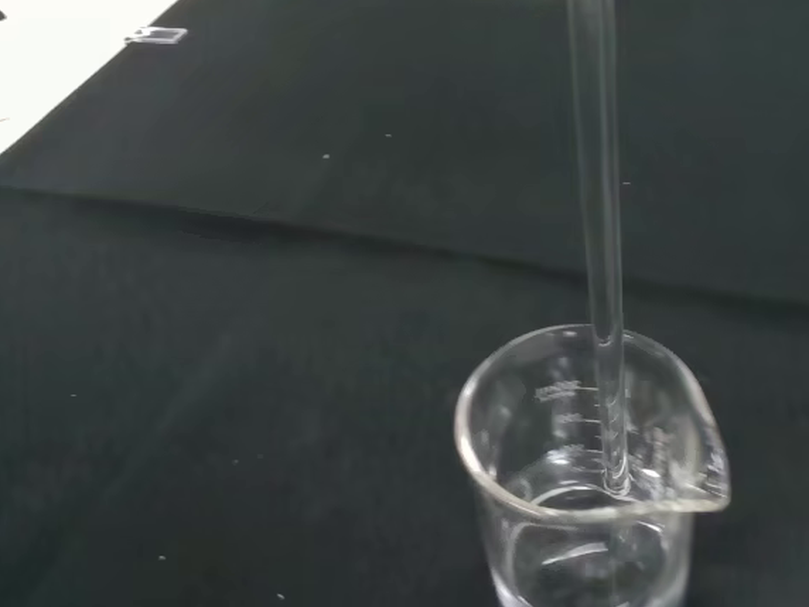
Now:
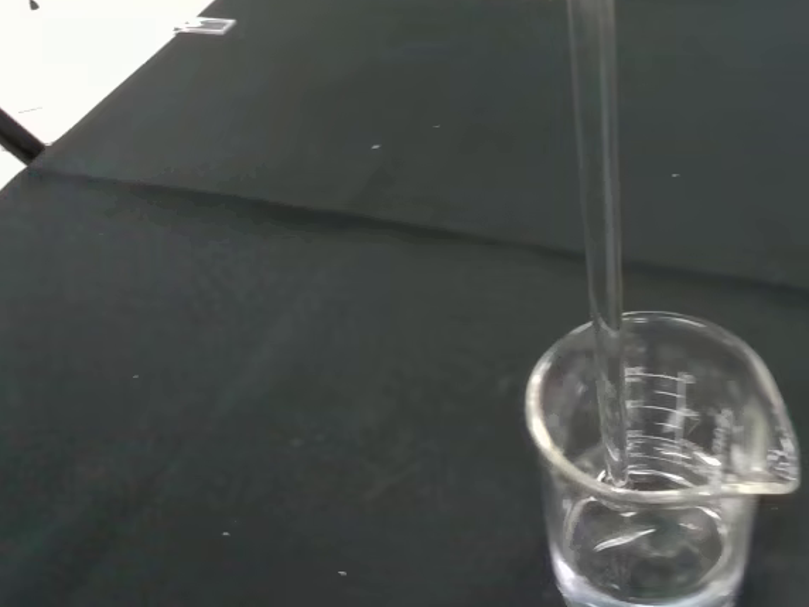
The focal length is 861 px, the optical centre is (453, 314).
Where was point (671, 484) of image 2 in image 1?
[611, 500]
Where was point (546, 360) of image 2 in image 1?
[476, 377]
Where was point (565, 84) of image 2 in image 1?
[516, 91]
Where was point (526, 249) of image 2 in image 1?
[475, 260]
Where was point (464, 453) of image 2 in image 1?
[408, 470]
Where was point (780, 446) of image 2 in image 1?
[711, 461]
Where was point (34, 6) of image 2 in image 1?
[1, 16]
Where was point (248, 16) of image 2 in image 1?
[201, 24]
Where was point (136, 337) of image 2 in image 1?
[74, 356]
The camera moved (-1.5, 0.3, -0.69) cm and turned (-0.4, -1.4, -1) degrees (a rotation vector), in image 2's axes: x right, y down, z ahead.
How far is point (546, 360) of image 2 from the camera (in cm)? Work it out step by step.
In image 1: (476, 377)
Lens distortion: small
With the camera's turn undone = (476, 377) rotated by (0.4, 1.4, 1) degrees = (496, 372)
Shift in x = 496 - 546 = -50 px
Pixels from centre = 496 - 453 = 43 px
Depth = (focal length × move right - pixels from centre × move ahead) / shift = (861 × (-1.5) - 43 × (-0.69)) / (-50) = (-1291.5 - (-29.67)) / (-50) = -1261.83 / (-50) = 25.2 cm
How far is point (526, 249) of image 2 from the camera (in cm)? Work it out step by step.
In image 1: (475, 260)
Lens distortion: small
With the camera's turn undone = (475, 260) rotated by (0.4, 1.4, 1) degrees = (497, 254)
Shift in x = 497 - 526 = -29 px
Pixels from centre = 497 - 453 = 44 px
Depth = (focal length × move right - pixels from centre × move ahead) / shift = (861 × (-1.5) - 44 × (-0.69)) / (-29) = (-1291.5 - (-30.36)) / (-29) = -1261.14 / (-29) = 43.5 cm
